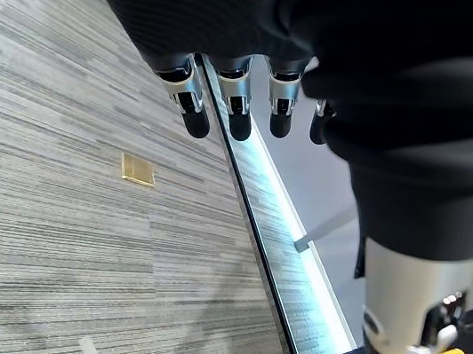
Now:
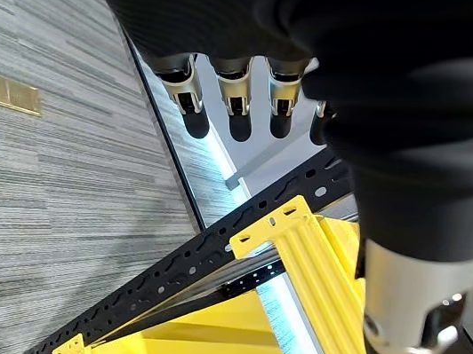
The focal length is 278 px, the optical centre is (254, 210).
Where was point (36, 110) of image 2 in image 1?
[151, 182]
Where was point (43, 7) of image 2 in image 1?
[158, 93]
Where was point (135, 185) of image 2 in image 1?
[219, 248]
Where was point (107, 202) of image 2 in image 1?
[197, 266]
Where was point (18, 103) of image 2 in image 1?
[138, 176]
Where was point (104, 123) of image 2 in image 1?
[198, 190]
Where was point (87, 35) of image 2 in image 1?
hidden
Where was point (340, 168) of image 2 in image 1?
out of view
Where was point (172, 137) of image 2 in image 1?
[250, 200]
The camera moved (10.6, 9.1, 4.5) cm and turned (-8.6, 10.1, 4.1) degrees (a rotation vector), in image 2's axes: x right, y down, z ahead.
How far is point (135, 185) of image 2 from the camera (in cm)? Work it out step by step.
Match in image 1: (219, 248)
Lens distortion: small
Corrected for the turn = (219, 248) rotated by (8.6, -10.1, -4.1) degrees = (170, 211)
Shift in x = 170 - 135 = 35 px
Pixels from centre = 170 - 254 = -84 px
Depth = (focal length * move right - pixels from centre * move ahead) / shift = (278 * 10.6 - (-84) * 4.5) / 35 = (2946.8 - (-378)) / 35 = 3324.8 / 35 = 95.0 cm
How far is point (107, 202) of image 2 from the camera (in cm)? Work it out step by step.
Match in image 1: (197, 266)
Lens distortion: small
Corrected for the turn = (197, 266) rotated by (8.6, -10.1, -4.1) degrees = (148, 231)
Shift in x = 148 - 107 = 41 px
Pixels from centre = 148 - 254 = -106 px
Depth = (focal length * move right - pixels from centre * move ahead) / shift = (278 * 10.6 - (-106) * 4.5) / 41 = (2946.8 - (-477)) / 41 = 3423.8 / 41 = 83.5 cm
